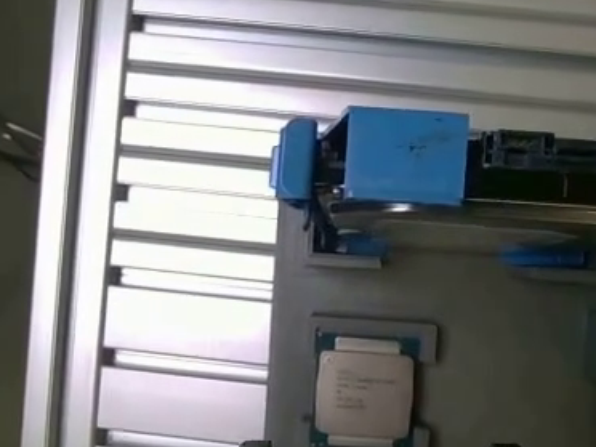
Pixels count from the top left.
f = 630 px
the spot at (x=479, y=401) depth value - 10.9 in
the spot at (x=334, y=16) distance from the grey fixture tray seen at (x=487, y=338) - 6.5 in
distance from camera to the spot at (x=292, y=53) - 11.9 in
measured distance the spot at (x=169, y=316) to the spot at (x=479, y=401) - 5.9 in
farther from lens, the grey fixture tray seen at (x=487, y=338) or the spot at (x=521, y=164) - the grey fixture tray seen at (x=487, y=338)
camera-to-spot at (x=233, y=112) distance - 12.0 in
camera-to-spot at (x=334, y=16) distance - 11.8 in
real distance the spot at (x=233, y=112) to the spot at (x=567, y=37) - 6.2 in
